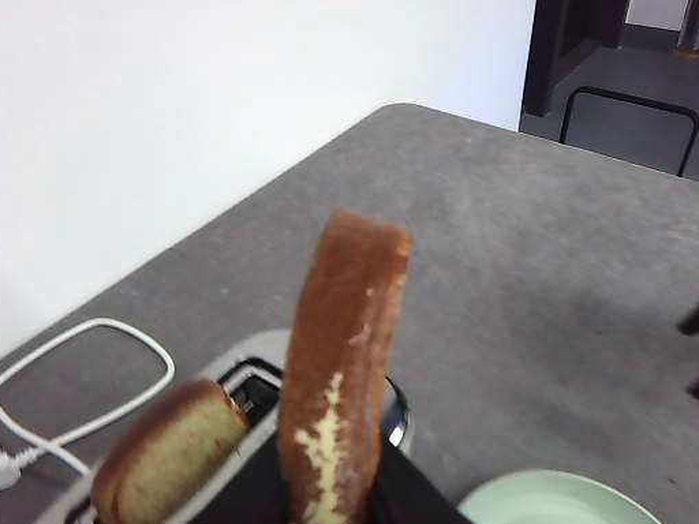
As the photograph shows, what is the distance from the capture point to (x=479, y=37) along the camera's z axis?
1.43m

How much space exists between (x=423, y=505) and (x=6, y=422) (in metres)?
0.66

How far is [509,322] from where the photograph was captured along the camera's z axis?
2.421ft

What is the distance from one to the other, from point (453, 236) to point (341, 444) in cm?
80.6

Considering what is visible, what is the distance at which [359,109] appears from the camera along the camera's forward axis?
1149 mm

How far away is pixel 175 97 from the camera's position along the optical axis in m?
0.80

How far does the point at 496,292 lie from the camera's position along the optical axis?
780mm

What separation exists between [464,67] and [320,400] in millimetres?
1444

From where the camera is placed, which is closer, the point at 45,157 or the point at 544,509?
the point at 544,509

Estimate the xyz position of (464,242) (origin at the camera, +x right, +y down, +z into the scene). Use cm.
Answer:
(15.9, -2.7, 86.0)

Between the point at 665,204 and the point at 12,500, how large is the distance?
89.5 centimetres

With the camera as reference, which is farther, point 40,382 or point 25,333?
point 25,333

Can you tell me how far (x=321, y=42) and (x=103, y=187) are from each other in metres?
0.43

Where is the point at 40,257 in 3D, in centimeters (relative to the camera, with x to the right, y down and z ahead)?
(-36.3, -0.6, 71.9)

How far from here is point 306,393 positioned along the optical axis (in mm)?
83

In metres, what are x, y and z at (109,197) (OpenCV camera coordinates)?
(-0.298, -0.081, 0.768)

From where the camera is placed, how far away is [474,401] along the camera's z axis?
64.9cm

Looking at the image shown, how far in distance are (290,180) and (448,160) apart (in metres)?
0.26

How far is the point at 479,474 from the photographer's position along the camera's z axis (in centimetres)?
58.3

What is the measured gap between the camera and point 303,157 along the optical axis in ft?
3.49

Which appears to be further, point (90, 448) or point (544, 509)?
point (90, 448)

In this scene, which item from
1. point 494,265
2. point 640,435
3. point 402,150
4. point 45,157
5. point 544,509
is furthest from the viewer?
point 402,150

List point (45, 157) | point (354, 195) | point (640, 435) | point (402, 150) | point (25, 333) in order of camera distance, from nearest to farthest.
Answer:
point (640, 435), point (45, 157), point (25, 333), point (354, 195), point (402, 150)
